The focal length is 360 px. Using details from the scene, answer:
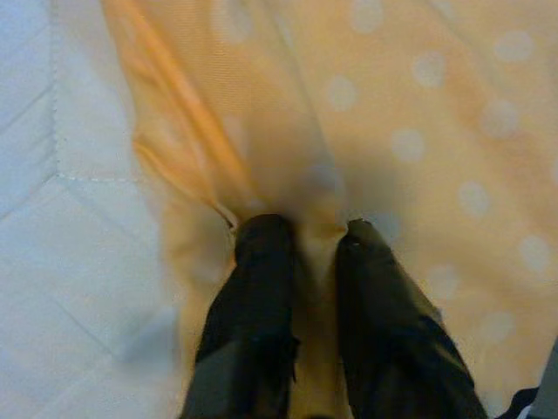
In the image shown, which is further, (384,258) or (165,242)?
(165,242)

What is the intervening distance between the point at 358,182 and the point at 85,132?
0.241 feet

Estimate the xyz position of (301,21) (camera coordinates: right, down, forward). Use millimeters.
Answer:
(5, -47, 88)

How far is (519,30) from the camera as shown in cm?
10.3

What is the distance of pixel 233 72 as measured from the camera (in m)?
0.084

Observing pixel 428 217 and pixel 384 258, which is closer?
pixel 384 258

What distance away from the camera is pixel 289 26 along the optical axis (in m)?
0.088

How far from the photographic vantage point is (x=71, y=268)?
0.091 metres

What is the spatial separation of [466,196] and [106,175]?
0.099 meters

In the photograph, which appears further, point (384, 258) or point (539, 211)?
point (539, 211)

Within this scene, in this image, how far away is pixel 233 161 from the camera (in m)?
0.087

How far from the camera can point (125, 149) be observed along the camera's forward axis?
0.095 metres

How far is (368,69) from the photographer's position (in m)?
0.093

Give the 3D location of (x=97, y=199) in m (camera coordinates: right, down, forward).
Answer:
(-0.048, -0.003, 0.093)

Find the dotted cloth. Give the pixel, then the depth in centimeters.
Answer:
(418, 131), 9.8 centimeters

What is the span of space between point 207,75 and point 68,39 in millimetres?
40

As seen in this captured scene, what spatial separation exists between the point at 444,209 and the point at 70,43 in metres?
0.109

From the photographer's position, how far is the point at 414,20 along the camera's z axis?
96 millimetres
